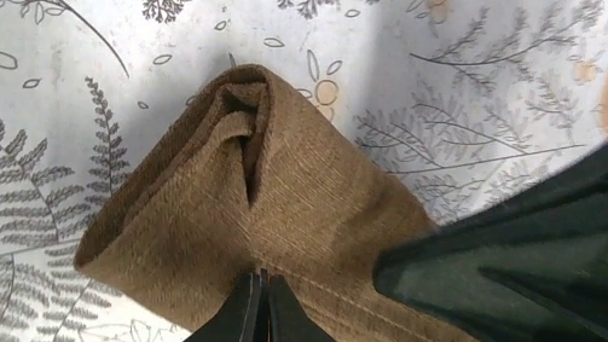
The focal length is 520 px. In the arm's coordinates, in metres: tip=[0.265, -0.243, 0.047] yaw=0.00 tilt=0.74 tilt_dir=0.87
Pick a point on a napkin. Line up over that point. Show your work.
Napkin: at (241, 196)
Going straight down, the gripper lands at: (247, 265)
Offset right in the image ≈ -0.002 m
Offset up in the image ≈ 0.022 m
Image right, in the arm's axes = (cos(yaw), sin(yaw)) = (cos(0.00), sin(0.00)) = (1.000, 0.000)
Image up, in the arm's axes = (-sin(yaw), cos(yaw)) = (0.000, 1.000)
Move = offset right × image right + offset up × image up = -0.002 × (1.000, 0.000) + 0.022 × (0.000, 1.000) = (-0.002, 0.022) m
Goal = tip + move = (0.265, -0.243) + (-0.002, 0.022) = (0.263, -0.221) m
Distance to move = √((-0.002)² + 0.022²) = 0.022 m
Lined up before the move (within 0.02 m)? 0.022 ≥ 0.02, so no
